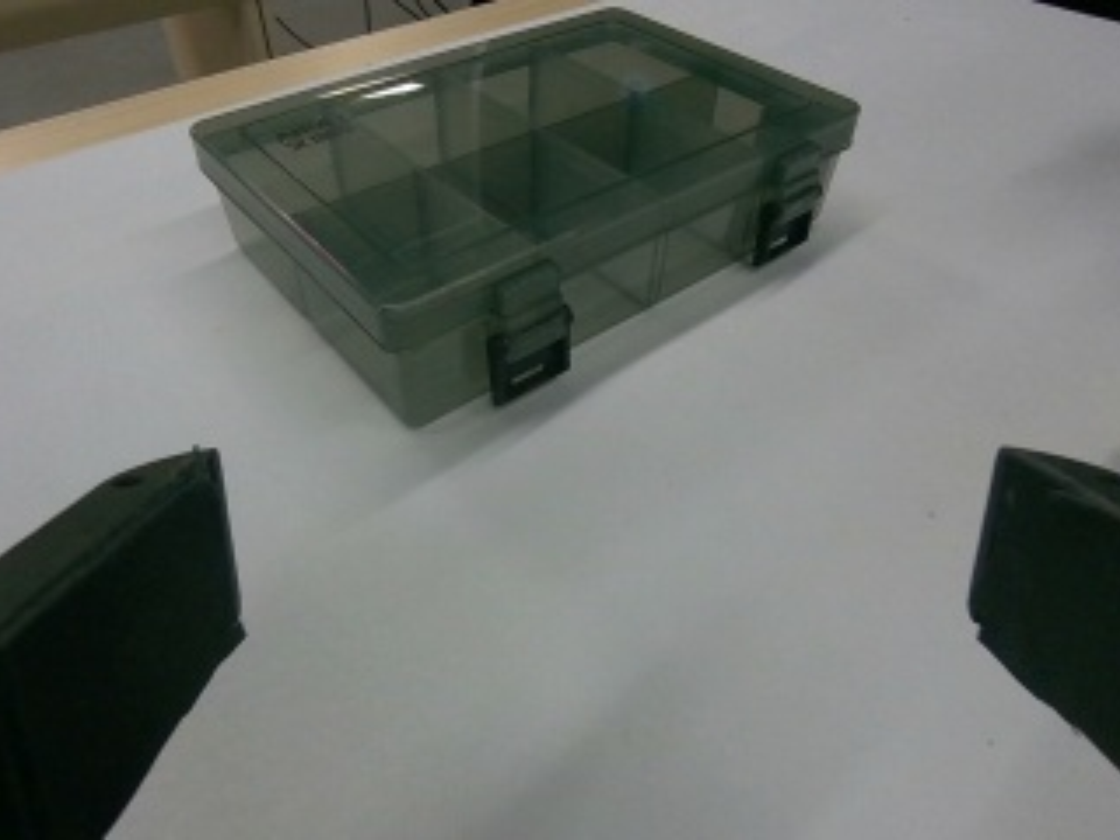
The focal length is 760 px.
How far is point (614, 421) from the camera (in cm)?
22.6
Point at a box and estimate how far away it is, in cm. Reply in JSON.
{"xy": [519, 201], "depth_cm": 27.8}
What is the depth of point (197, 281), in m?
0.273
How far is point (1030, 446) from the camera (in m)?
0.222
